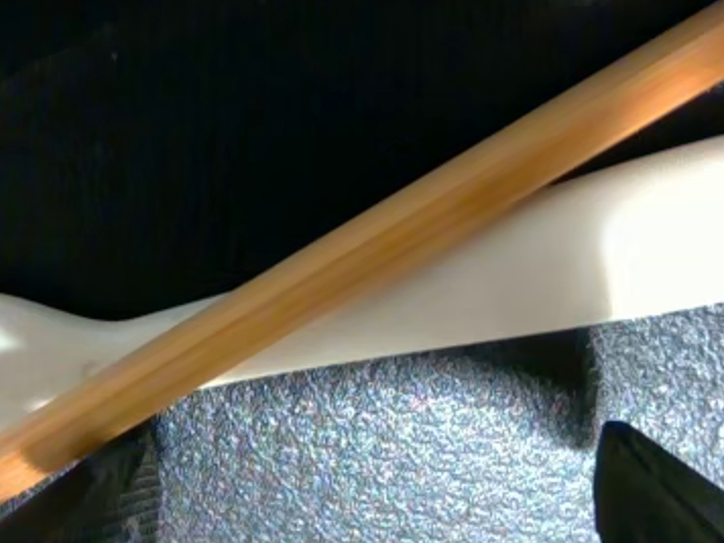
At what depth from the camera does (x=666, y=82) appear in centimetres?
7.3

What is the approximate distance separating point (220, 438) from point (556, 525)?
57 mm

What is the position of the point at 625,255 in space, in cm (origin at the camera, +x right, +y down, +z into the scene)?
(3.2, -0.2, 8.0)

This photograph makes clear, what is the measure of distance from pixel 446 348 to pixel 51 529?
0.053 m

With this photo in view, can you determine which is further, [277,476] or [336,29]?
[277,476]

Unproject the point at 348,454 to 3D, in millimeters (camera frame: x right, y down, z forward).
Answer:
(-2, 28, 103)

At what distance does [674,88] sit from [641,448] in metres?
0.046

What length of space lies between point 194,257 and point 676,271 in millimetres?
62

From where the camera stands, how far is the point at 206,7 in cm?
7.5

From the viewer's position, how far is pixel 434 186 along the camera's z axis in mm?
78

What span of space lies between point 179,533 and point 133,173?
61 millimetres

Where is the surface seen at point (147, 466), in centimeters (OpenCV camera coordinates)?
(-3.0, 2.7, 9.5)

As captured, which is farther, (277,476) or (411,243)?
(277,476)

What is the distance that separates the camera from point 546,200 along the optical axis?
0.261ft

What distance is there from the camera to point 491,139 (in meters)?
0.078

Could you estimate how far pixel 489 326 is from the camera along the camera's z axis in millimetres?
86

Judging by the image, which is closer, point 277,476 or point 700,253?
point 700,253

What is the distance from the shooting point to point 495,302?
0.084 m

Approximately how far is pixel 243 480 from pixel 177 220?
0.044 meters

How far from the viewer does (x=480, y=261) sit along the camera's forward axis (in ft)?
0.270

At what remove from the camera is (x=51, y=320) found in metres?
0.090
